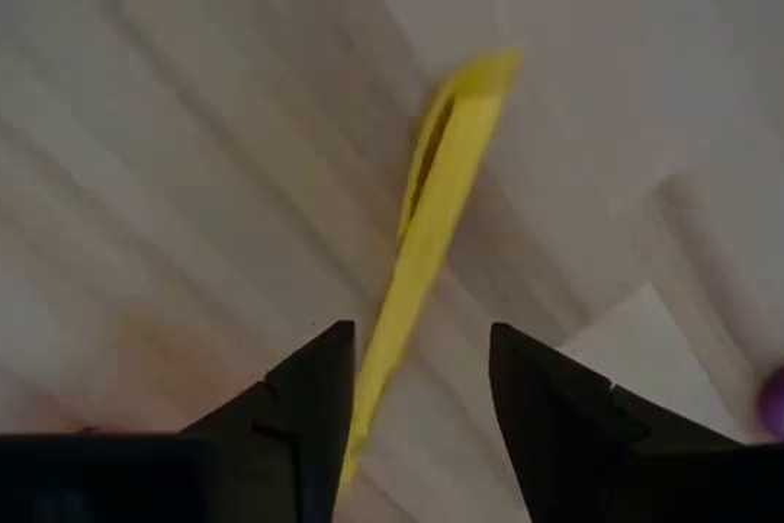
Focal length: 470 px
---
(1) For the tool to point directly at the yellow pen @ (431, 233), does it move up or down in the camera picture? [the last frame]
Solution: Up.
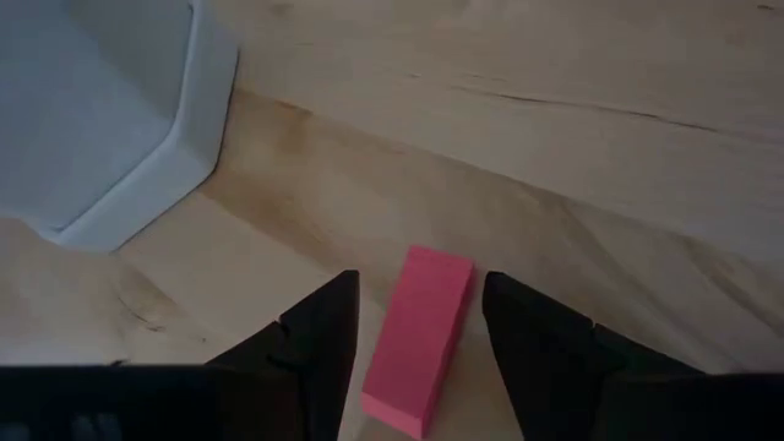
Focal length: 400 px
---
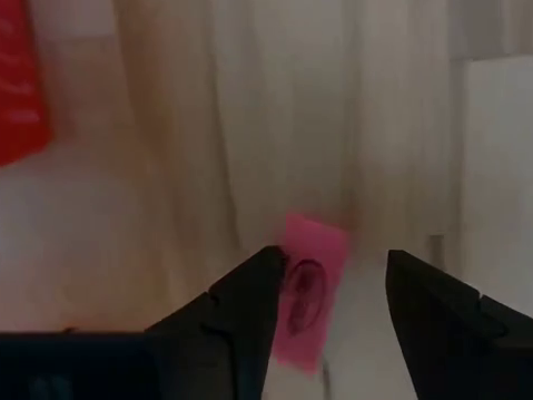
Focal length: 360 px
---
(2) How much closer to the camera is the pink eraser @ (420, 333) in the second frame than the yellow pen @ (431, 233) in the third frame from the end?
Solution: 2.6 centimeters.
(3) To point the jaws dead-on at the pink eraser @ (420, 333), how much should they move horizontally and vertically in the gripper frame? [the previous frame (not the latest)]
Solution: Left by 0.3 centimeters, then down by 0.7 centimeters.
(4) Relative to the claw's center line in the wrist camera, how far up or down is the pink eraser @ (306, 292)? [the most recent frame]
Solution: Down by 0.5 centimeters.
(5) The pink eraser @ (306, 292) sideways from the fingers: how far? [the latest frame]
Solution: Left by 1.0 centimeters.
